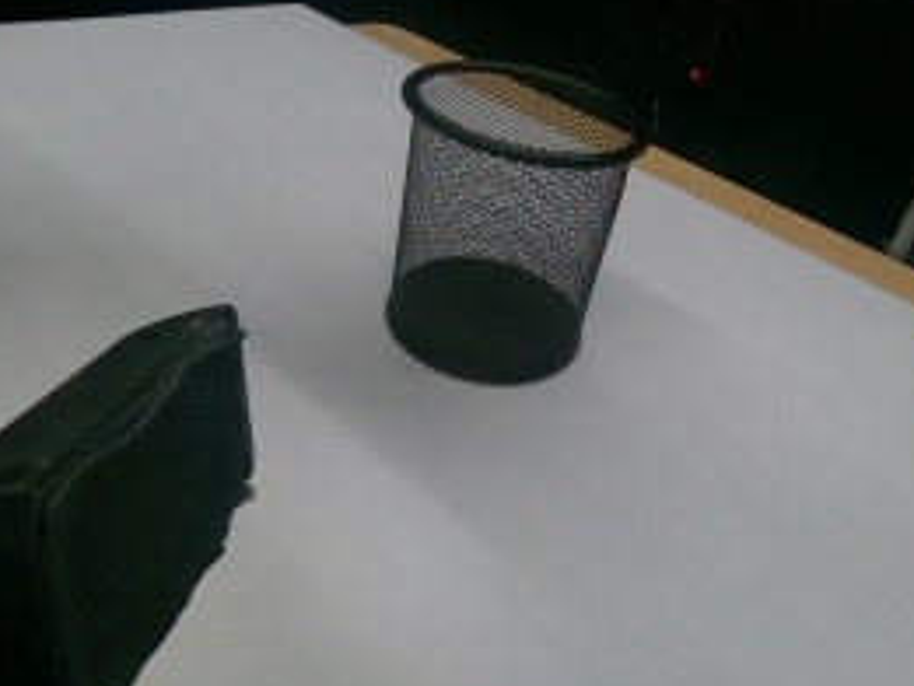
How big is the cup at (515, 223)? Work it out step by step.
True size: about 12.6 cm
Edge pixels: (505, 384), (526, 66)
Size in the image = sqrt((526 - 505)^2 + (384 - 66)^2) = 319 px
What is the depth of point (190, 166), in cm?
38.7
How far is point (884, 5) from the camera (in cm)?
100.9
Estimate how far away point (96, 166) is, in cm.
36.7
